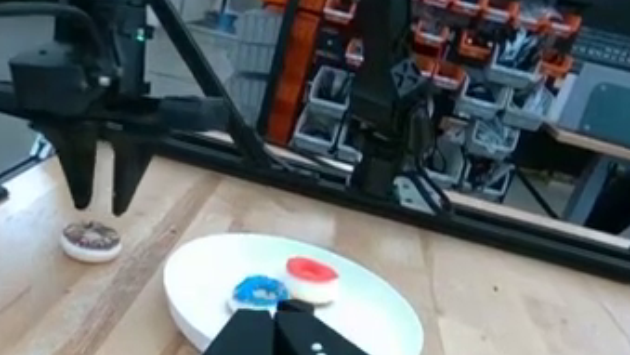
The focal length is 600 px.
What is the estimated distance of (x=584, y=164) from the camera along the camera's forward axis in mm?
2473

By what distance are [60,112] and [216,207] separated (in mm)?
271

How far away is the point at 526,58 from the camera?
218.7 cm

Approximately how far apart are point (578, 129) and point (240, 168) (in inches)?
71.75

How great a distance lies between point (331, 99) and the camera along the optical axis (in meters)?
2.522

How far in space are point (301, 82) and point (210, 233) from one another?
6.741 ft

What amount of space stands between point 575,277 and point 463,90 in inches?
62.20

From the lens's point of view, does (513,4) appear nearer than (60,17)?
No

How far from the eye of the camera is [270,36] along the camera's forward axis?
264.4 centimetres

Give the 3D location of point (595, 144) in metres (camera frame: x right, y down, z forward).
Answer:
(0.906, -0.104, 2.178)

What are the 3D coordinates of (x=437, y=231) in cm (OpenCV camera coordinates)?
(13.8, 6.4, 73.2)

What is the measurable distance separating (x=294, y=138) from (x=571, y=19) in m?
1.056

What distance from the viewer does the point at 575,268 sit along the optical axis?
2.416 feet

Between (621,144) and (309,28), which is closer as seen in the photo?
(621,144)

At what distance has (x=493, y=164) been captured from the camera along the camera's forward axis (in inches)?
89.34

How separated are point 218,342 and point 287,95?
2536 mm

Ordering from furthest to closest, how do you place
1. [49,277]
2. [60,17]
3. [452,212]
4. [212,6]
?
1. [212,6]
2. [452,212]
3. [49,277]
4. [60,17]

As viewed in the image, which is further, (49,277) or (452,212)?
(452,212)

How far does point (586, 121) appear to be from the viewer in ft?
7.391

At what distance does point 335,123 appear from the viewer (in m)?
2.468

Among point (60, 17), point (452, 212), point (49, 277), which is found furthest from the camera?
point (452, 212)

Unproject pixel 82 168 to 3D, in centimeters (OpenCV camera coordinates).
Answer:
(-17.7, -0.8, 44.2)

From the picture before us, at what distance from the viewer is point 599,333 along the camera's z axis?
591 millimetres
